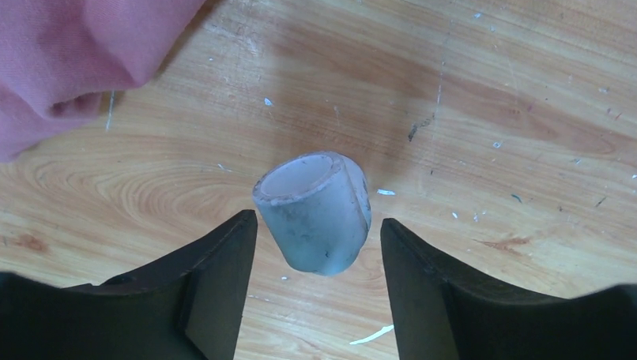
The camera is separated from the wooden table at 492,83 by 14.0 cm.
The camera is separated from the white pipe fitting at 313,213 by 11.3 cm.
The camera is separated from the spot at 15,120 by 13.4 cm.
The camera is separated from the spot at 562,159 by 15.5 cm.
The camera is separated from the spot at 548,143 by 15.1 cm.
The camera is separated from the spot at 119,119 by 15.3 cm.
